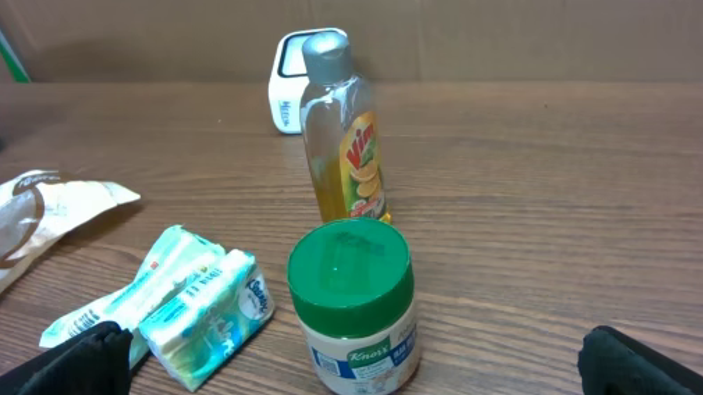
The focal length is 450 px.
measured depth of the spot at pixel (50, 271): 15.8 in
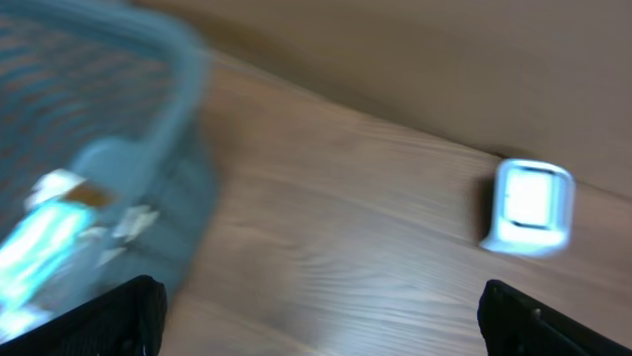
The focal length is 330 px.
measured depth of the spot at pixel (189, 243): 18.4 in
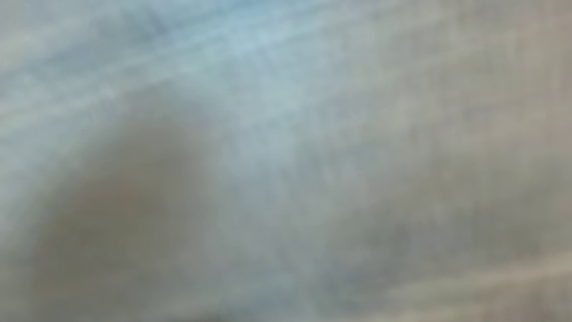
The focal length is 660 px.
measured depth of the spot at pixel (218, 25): 7.8 in
